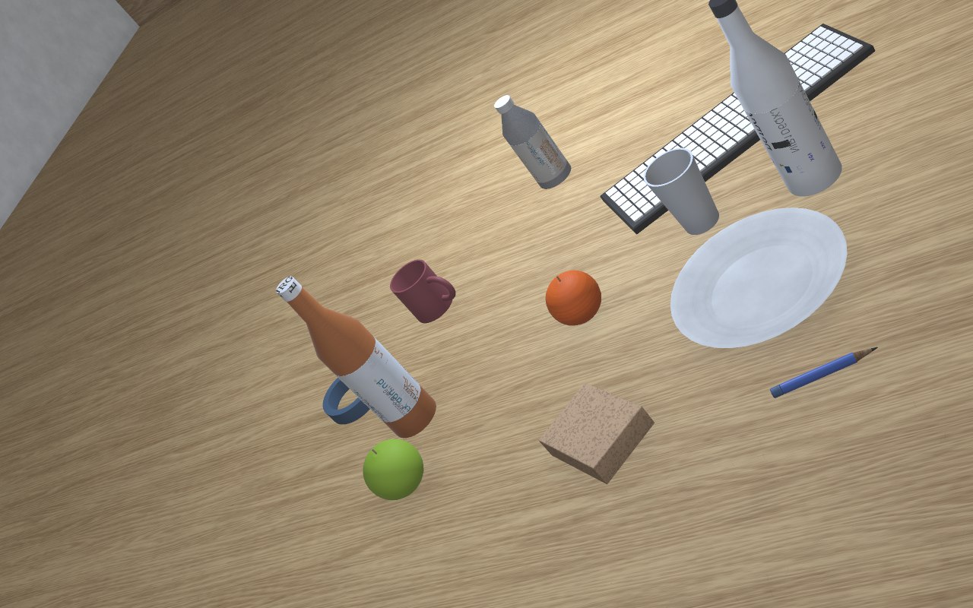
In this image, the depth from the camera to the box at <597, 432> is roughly 4.3 ft.
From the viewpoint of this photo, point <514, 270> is 5.6 ft away.
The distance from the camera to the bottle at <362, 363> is 4.9 ft.
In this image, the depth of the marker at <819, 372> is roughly 4.0 ft.
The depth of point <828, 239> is 4.4 ft.
